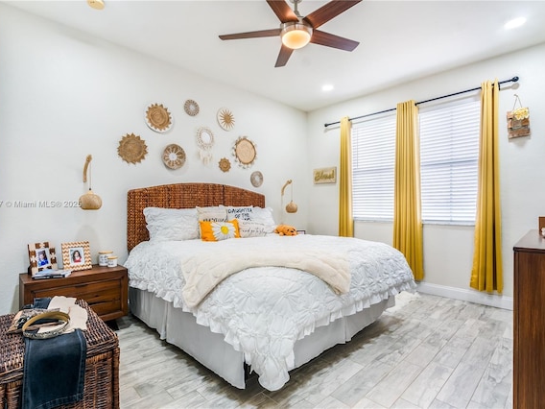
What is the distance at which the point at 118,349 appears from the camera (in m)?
1.48

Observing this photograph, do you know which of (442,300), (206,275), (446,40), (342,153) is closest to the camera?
(206,275)

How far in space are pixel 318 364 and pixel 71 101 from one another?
323cm

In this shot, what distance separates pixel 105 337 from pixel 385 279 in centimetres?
209

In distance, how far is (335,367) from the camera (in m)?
2.10

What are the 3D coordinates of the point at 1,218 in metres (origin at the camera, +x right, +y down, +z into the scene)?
(-2.29, 0.12, 2.39)

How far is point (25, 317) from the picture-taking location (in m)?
1.60

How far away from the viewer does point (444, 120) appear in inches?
151

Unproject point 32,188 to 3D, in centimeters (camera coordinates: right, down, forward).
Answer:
(-216, -14, 255)

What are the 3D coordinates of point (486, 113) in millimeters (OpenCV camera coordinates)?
(2472, -1047, 3415)

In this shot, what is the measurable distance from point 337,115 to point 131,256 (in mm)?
3823

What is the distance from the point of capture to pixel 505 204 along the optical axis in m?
3.37

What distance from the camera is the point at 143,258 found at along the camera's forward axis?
2.72 m

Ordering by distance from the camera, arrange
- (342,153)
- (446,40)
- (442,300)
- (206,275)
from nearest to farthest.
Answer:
(206,275)
(446,40)
(442,300)
(342,153)

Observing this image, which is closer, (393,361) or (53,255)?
(393,361)

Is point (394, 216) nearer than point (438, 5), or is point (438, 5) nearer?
point (438, 5)

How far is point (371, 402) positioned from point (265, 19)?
308cm

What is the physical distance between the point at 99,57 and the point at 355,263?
10.6 feet

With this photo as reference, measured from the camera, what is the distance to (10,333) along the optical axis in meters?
1.44

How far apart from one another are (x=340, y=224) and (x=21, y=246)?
158 inches

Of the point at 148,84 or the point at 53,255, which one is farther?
the point at 148,84

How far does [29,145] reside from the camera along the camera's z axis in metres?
2.54

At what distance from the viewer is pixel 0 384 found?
1.18m
